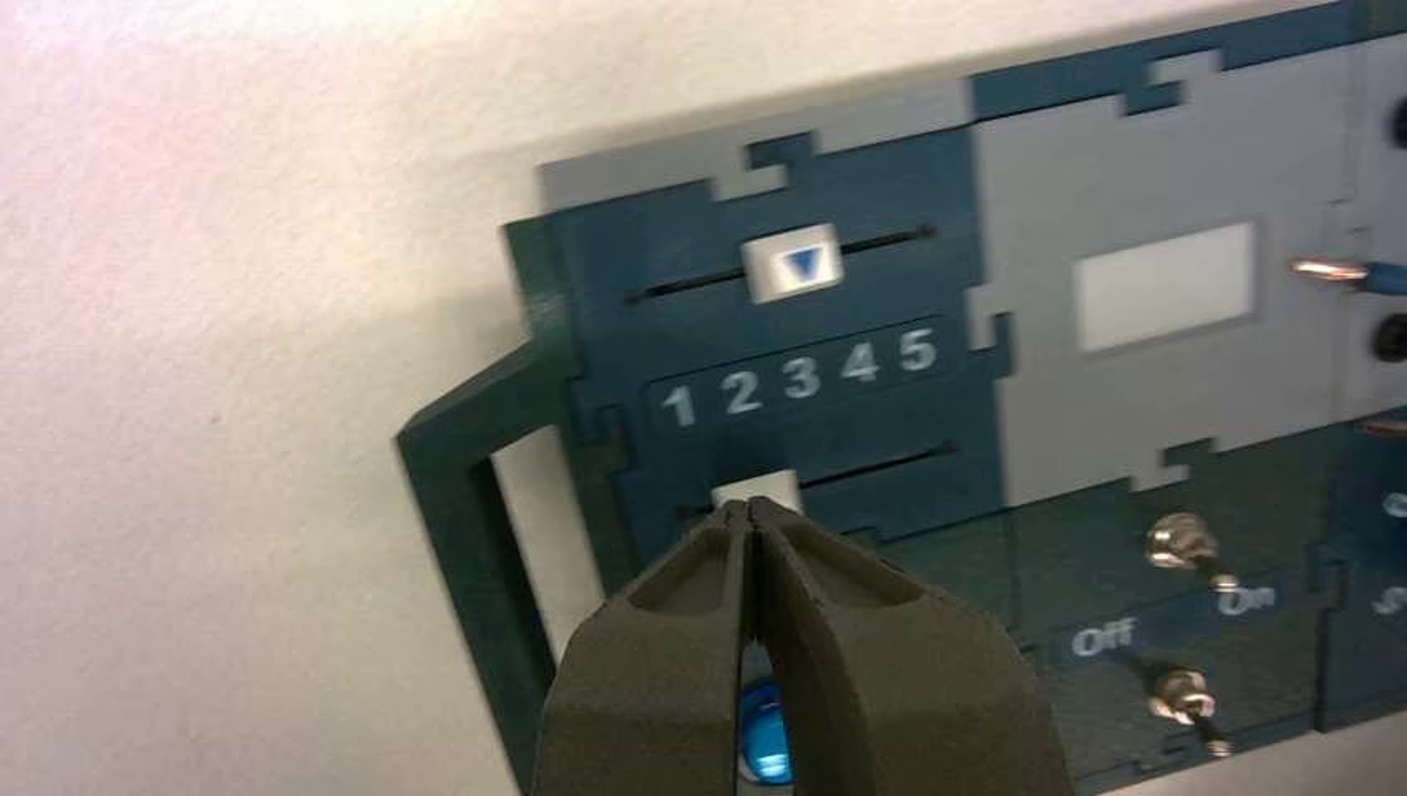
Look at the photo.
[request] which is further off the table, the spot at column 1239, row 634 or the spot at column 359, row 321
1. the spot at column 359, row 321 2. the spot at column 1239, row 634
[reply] 2. the spot at column 1239, row 634
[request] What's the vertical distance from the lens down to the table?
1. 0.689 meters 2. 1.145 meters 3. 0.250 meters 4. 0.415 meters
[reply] 3. 0.250 meters
